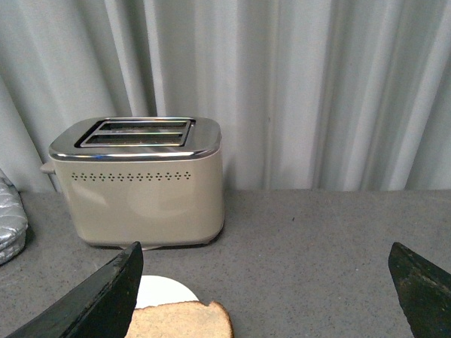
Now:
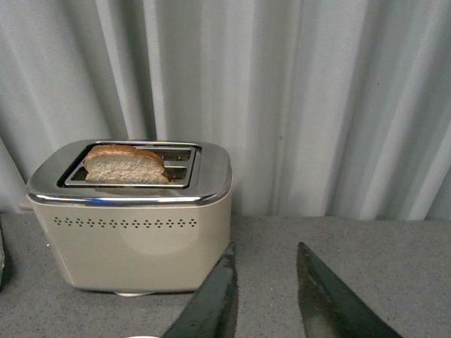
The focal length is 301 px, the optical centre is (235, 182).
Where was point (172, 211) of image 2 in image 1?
[170, 164]
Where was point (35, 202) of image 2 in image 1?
[56, 159]
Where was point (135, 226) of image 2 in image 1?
[139, 179]
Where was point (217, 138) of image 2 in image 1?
[212, 117]
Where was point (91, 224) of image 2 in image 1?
[102, 178]
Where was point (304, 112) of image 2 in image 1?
[287, 91]
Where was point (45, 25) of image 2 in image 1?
[62, 19]
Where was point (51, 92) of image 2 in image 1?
[66, 78]
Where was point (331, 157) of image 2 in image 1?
[313, 131]
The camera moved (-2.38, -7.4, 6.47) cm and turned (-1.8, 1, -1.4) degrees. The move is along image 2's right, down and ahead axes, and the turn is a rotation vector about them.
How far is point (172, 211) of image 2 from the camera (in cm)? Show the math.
Match in image 1: (170, 164)
Lens distortion: small
Without the rotation = (170, 164) rotated by (1.8, -1, 1.4) degrees = (165, 153)
Disparity in y = 153 - 211 = -58 px
Pixels from centre = 153 - 182 = -29 px
Depth = (focal length * move down - pixels from centre * move ahead) / disparity = (301 * (-7.4) - (-29) * 6.47) / (-58) = (-2227.4 - (-187.63)) / (-58) = -2039.77 / (-58) = 35.2 cm
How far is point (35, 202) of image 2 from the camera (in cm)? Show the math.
Match in image 1: (56, 159)
Lens distortion: small
Without the rotation = (56, 159) rotated by (1.8, -1, 1.4) degrees = (49, 145)
Disparity in y = 145 - 202 = -57 px
Pixels from centre = 145 - 182 = -37 px
Depth = (focal length * move down - pixels from centre * move ahead) / disparity = (301 * (-7.4) - (-37) * 6.47) / (-57) = (-2227.4 - (-239.39)) / (-57) = -1988.01 / (-57) = 34.9 cm
